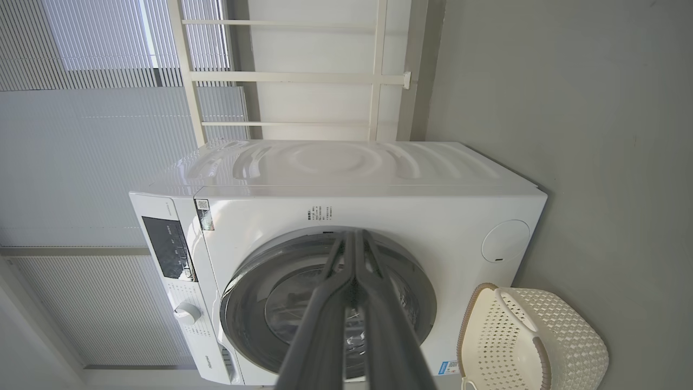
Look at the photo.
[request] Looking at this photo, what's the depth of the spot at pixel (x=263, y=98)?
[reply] 114.5cm
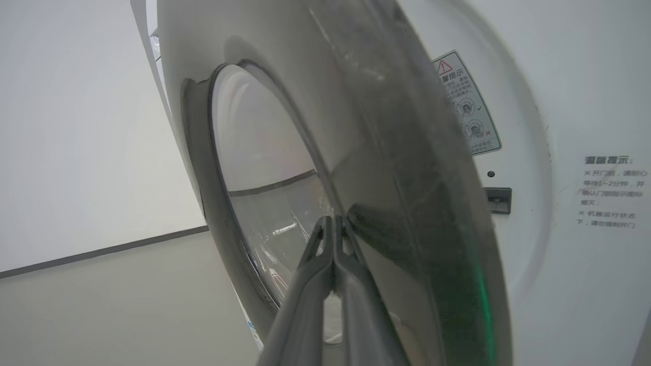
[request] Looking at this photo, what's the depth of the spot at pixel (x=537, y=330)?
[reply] 17.6cm
